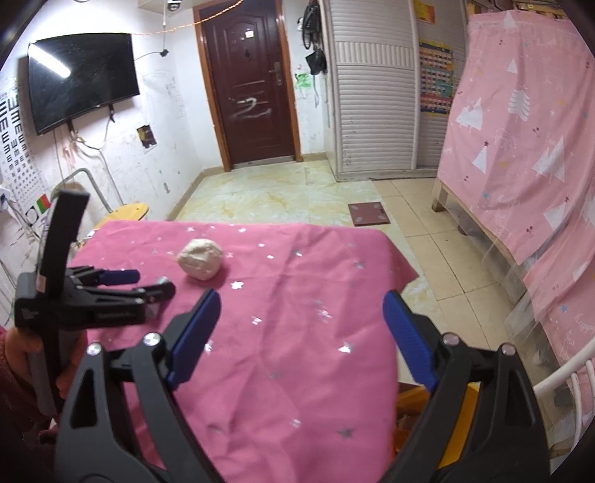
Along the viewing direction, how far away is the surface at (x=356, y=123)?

1667 millimetres from the camera.

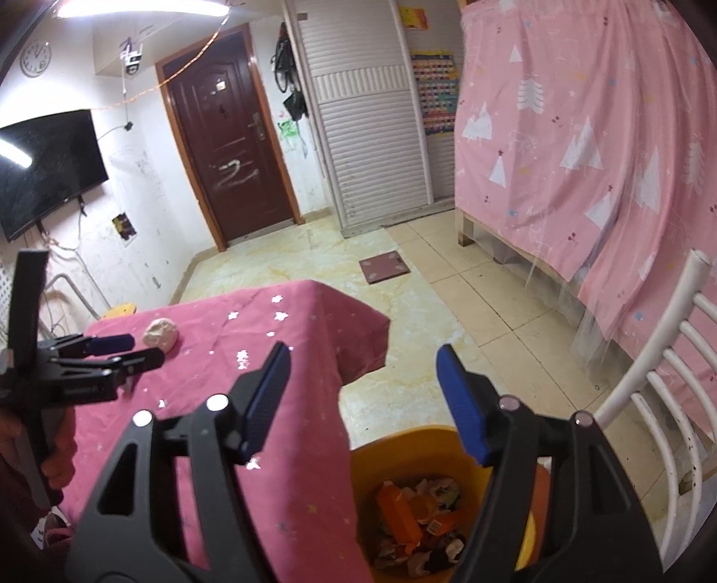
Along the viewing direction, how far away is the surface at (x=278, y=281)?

1825 millimetres from the camera.

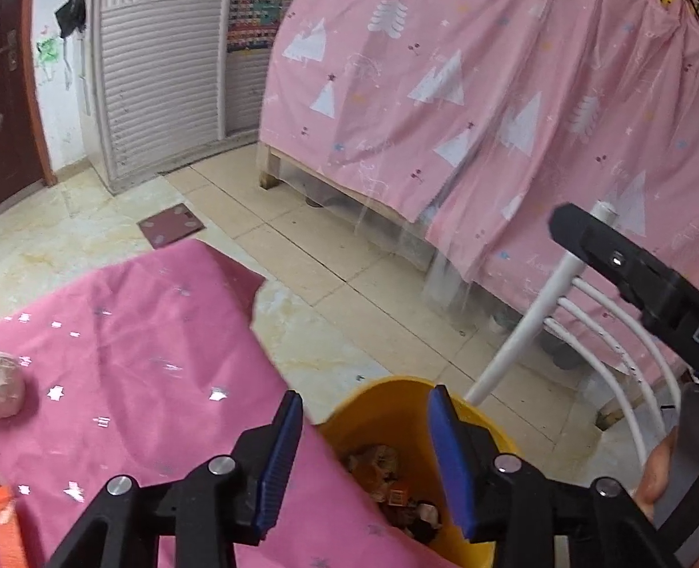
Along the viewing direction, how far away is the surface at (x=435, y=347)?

1214 millimetres from the camera.

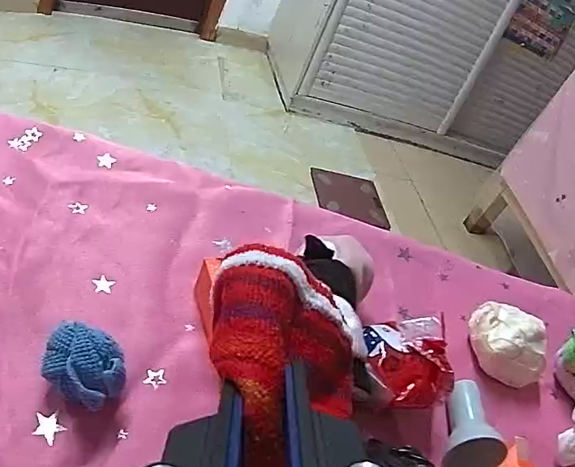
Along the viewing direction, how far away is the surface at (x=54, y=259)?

230 millimetres from the camera.

